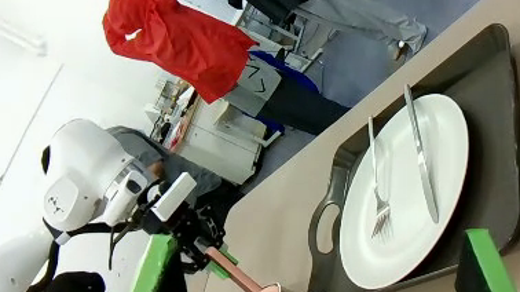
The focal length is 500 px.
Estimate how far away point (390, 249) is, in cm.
57.5
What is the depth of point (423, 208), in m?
0.563
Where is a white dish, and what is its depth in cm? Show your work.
Pixel: (374, 261)
Edge pixels: (358, 285), (450, 99)
Apparent size = sqrt((450 - 358)^2 + (285 - 99)^2) = 208 px
Physical size ≈ 25.4 cm
Depth = focal length * physical size / apparent size = 500 * 25.4 / 208 = 61.1 cm
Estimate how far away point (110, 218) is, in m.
0.684
